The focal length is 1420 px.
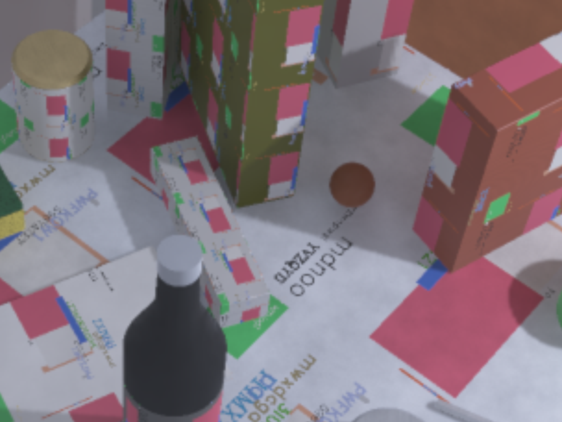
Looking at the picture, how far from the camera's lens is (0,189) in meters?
1.282

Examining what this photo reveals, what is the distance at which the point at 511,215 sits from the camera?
129.9 cm

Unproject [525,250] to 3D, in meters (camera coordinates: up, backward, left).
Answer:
(-0.037, -1.339, -0.228)

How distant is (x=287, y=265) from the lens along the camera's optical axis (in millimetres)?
1305

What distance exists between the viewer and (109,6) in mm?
1290

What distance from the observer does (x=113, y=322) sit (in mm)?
1239

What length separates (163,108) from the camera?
1398mm

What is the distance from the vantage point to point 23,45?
1.294 m

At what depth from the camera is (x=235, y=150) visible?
1296 millimetres

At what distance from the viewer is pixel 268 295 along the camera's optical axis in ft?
4.076

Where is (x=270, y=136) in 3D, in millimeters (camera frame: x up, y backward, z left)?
(66, -1269, 9)

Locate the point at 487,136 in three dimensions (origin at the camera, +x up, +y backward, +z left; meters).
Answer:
(0.061, -1.173, -0.168)
